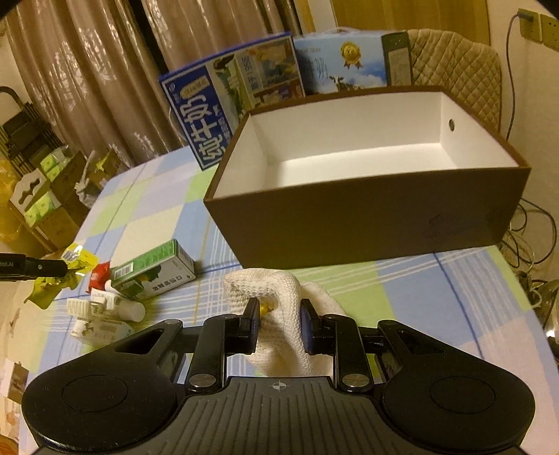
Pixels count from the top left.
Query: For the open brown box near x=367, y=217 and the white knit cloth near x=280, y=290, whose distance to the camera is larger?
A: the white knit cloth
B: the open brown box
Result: B
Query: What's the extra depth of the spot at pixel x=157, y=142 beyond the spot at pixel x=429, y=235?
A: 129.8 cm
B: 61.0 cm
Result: A
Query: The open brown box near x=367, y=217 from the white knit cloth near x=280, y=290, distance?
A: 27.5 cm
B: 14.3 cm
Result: B
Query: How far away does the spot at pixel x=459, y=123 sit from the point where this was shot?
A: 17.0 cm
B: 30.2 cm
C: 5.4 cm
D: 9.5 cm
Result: B
